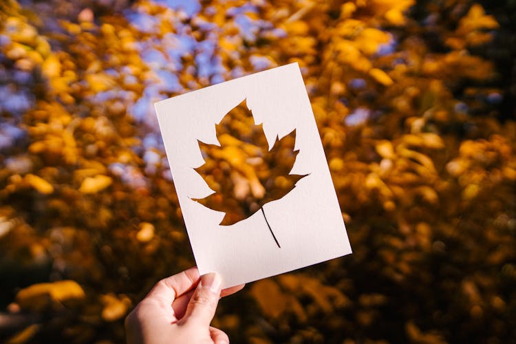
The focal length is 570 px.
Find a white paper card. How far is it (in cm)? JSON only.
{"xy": [287, 214], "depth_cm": 44.2}
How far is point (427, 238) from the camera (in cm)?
60.5
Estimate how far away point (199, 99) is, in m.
0.46
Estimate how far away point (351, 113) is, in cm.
62.7
